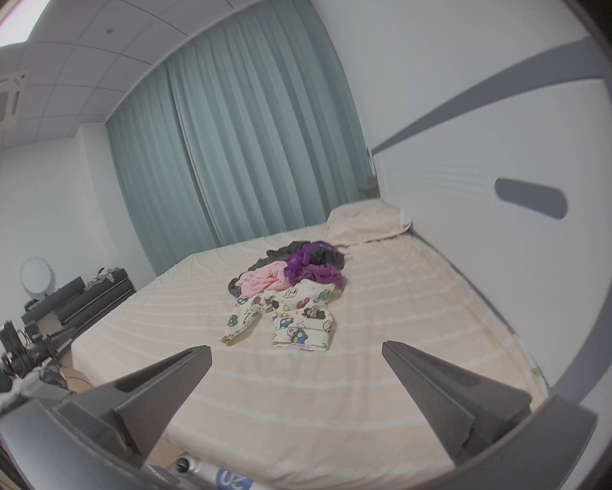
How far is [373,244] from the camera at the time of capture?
844 millimetres

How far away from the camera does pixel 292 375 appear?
0.335m

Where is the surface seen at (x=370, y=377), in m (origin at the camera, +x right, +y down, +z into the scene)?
(0.124, 0.242, 0.290)

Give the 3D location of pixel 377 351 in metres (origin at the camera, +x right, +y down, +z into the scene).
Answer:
(0.151, 0.217, 0.342)

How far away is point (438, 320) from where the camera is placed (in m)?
0.359

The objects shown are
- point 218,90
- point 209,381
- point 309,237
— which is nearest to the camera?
point 209,381

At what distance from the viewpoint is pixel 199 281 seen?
3.273 feet

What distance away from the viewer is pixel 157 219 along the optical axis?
209.3 centimetres

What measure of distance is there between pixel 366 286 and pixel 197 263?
1.360 meters

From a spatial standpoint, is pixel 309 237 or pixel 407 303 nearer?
pixel 407 303

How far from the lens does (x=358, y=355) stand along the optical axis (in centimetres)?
34.3

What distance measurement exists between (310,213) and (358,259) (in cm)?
112.2

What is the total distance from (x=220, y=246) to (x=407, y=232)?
195.9cm

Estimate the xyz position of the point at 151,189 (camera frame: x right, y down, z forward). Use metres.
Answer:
(-2.030, -0.764, 1.951)

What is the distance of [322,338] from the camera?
0.411m

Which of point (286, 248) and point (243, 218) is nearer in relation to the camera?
point (286, 248)

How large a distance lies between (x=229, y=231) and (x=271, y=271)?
1.573 m

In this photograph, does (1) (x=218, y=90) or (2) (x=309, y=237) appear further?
(1) (x=218, y=90)

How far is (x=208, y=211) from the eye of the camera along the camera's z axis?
6.413 feet

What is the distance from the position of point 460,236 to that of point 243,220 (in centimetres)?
186.6

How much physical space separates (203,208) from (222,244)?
48.2cm

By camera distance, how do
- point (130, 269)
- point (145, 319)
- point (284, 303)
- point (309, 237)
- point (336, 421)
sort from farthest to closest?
point (130, 269) → point (309, 237) → point (145, 319) → point (284, 303) → point (336, 421)

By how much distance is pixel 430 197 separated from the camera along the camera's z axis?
56.7cm
